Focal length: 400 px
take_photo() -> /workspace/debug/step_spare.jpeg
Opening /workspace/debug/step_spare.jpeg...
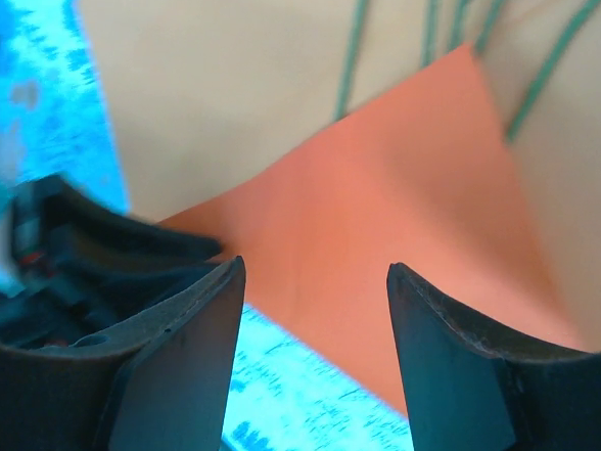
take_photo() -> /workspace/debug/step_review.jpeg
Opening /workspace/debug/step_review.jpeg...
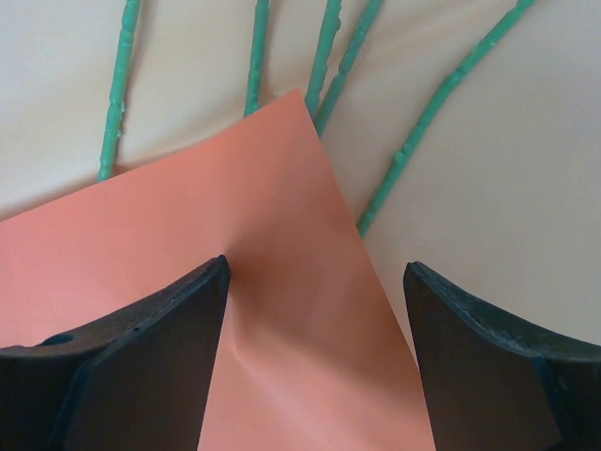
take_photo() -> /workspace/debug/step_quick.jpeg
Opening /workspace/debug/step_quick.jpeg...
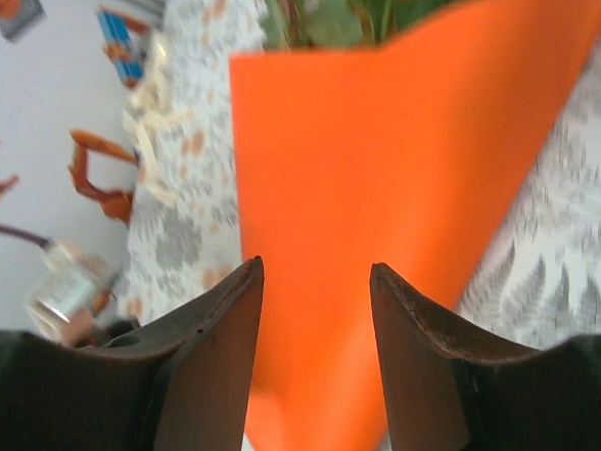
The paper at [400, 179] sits 25 centimetres from the camera.
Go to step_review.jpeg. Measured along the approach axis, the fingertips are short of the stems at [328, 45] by 6 centimetres.
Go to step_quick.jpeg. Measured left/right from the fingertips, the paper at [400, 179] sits 5 centimetres to the right.
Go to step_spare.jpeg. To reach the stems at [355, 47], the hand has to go right.
